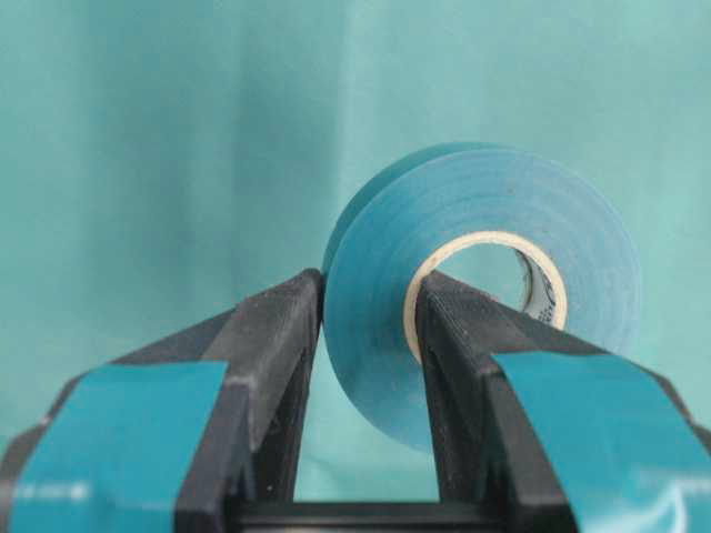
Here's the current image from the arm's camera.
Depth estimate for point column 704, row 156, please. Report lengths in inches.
10.2
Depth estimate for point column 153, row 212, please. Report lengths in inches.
9.3
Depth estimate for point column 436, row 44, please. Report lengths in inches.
9.4
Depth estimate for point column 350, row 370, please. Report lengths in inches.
5.6
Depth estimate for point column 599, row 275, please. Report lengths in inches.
5.5
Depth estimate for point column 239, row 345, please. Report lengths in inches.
4.1
